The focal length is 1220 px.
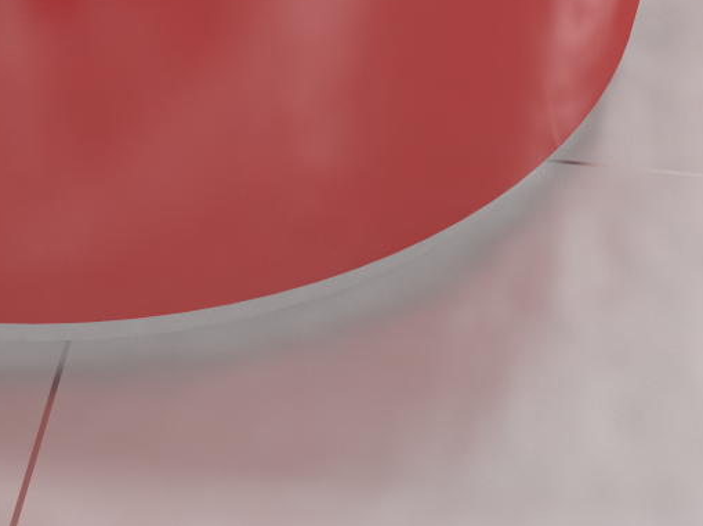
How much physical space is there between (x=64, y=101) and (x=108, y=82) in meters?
0.07

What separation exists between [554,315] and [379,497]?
0.49 meters

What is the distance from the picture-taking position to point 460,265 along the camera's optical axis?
86.6 inches

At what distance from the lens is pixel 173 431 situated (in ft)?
6.34

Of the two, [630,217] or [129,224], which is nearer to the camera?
[129,224]

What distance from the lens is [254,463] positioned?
1903 mm

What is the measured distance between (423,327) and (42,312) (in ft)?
2.07

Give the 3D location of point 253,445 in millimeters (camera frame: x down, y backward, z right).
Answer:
(285, -1924, -153)

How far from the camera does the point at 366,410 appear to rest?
77.9 inches

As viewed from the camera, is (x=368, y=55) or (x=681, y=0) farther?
(x=681, y=0)

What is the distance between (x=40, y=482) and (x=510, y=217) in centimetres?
97

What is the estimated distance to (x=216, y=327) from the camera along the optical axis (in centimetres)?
207

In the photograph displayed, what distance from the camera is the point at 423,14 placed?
171 centimetres

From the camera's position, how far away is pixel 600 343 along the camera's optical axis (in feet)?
6.88

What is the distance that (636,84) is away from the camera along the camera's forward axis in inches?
101

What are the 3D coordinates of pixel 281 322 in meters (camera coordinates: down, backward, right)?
(0.10, -2.09, -0.12)

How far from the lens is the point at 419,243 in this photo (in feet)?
7.17

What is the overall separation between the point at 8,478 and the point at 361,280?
678 millimetres

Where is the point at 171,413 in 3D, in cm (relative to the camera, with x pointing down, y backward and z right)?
(24, -195, -28)

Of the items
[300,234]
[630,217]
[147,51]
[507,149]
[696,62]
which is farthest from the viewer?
[696,62]

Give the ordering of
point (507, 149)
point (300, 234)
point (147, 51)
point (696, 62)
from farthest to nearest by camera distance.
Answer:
1. point (696, 62)
2. point (507, 149)
3. point (300, 234)
4. point (147, 51)

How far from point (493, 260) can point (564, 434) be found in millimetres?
382
